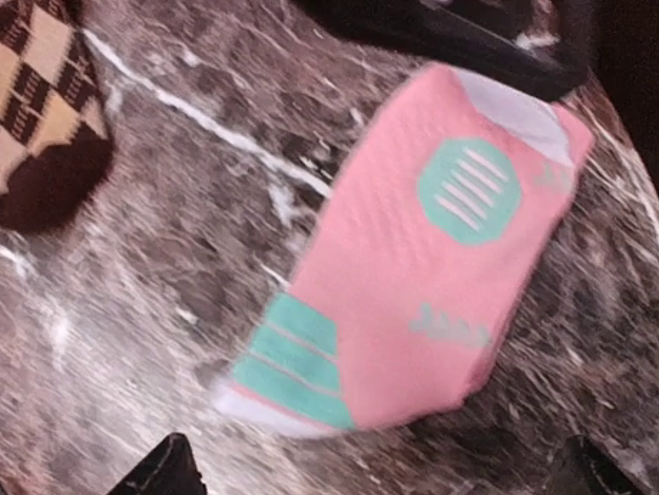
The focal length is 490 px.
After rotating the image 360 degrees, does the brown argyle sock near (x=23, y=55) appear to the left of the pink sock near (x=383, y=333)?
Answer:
yes
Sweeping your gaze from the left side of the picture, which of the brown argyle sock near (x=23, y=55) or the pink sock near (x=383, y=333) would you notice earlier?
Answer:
the brown argyle sock
